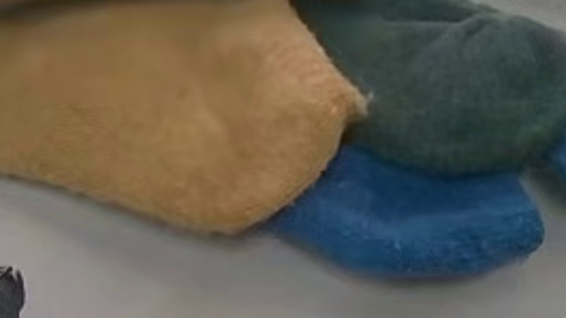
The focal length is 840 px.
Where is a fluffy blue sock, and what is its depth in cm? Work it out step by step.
Location: (381, 218)
Edges: (301, 199), (538, 243)
Size in pixels = sqrt((538 - 301)^2 + (243 - 199)^2) = 241 px
Real size ≈ 5.7 cm
Depth = focal length * real size / size in pixels = 840 * 5.7 / 241 = 19.9 cm
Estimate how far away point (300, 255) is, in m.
0.21
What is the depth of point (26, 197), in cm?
22.2
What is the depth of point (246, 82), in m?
0.22
